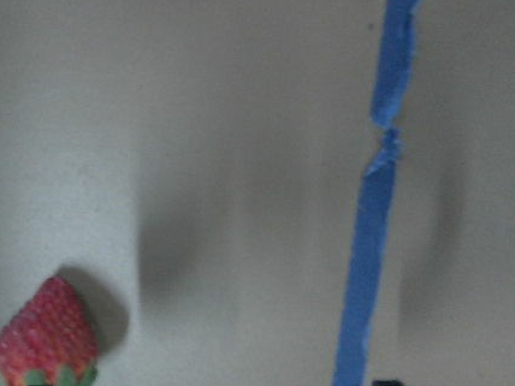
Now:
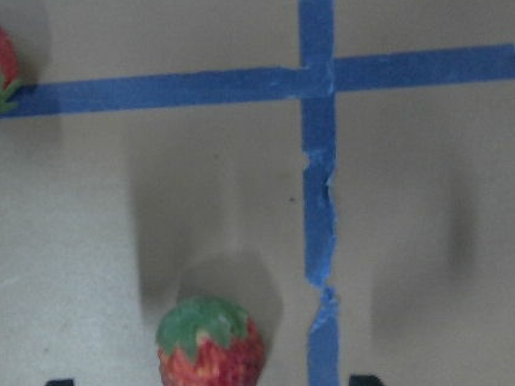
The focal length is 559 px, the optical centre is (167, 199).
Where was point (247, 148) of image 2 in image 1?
out of view
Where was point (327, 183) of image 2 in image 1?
[412, 11]
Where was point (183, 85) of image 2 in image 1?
out of view
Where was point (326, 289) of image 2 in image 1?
[390, 129]
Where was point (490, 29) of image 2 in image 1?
out of view
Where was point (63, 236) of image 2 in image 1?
[114, 44]
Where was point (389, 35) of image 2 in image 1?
out of view
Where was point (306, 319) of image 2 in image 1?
[363, 160]
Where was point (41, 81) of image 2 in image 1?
out of view
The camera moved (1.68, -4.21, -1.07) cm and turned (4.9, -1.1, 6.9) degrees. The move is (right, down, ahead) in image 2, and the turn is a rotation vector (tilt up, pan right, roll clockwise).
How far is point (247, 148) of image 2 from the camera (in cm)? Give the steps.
In image 1: out of view, so can't triangulate
Estimated depth ≈ 17.1 cm
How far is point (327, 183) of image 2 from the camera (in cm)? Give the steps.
In image 1: (412, 11)
Lens distortion: small
With the camera's turn undone = (412, 11) rotated by (-4.9, 1.1, -6.9) degrees = (397, 34)
Shift in y = 34 − 183 = -149 px
Pixels from centre = 34 − 199 = -165 px
Depth = (focal length × move down − pixels from centre × move ahead) / shift = (559 × (-4.21) − (-165) × (-1.07)) / (-149) = (-2353.39 − 176.55) / (-149) = -2529.94 / (-149) = 17.0 cm
